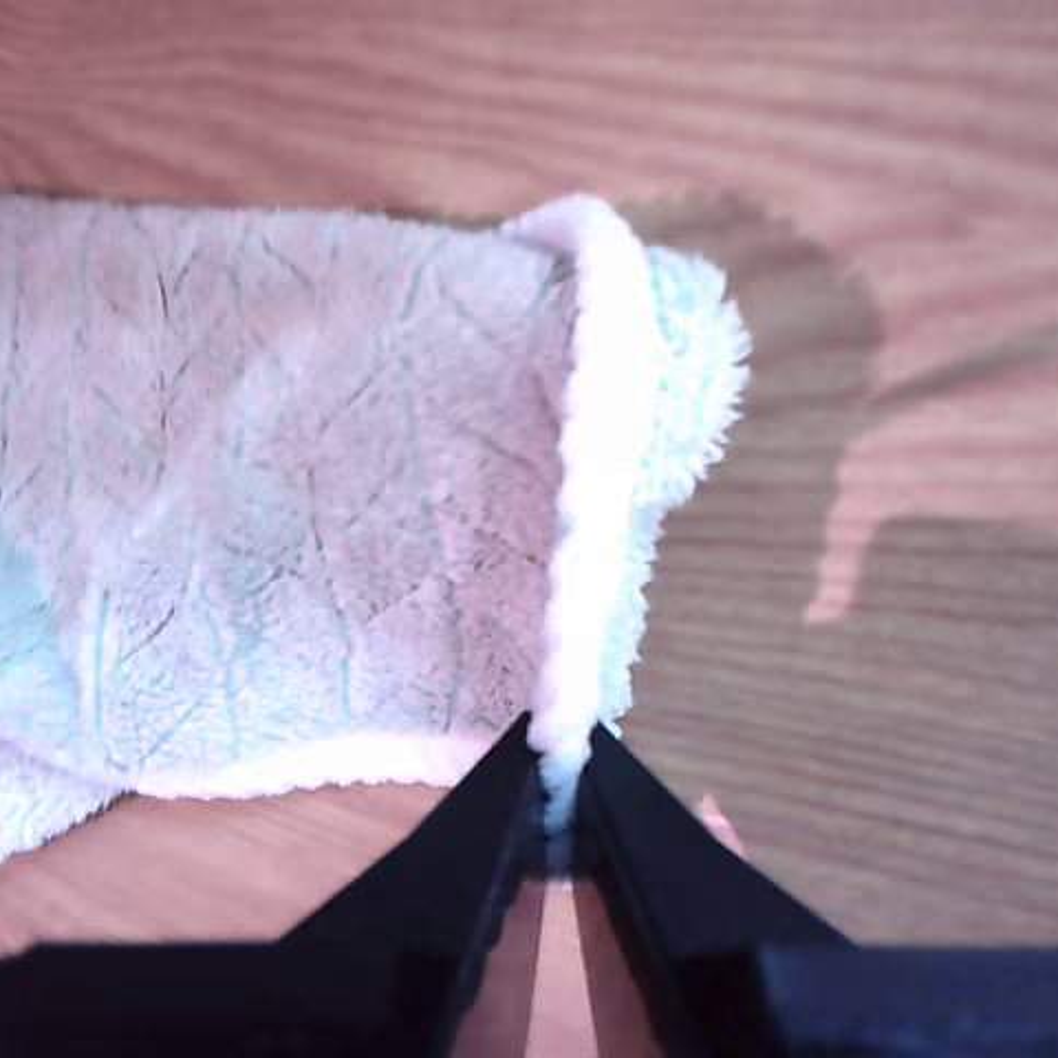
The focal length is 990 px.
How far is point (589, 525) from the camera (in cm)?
11.7
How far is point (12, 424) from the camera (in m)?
0.203
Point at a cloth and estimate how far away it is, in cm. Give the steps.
Location: (263, 488)
Opposite edges: (280, 792), (287, 212)
Apparent size = √((287 - 280)² + (792 - 212)²) = 580 px
Physical size ≈ 10.1 cm
Depth = focal length × physical size / apparent size = 990 × 10.1 / 580 = 17.2 cm
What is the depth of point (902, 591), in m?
0.136
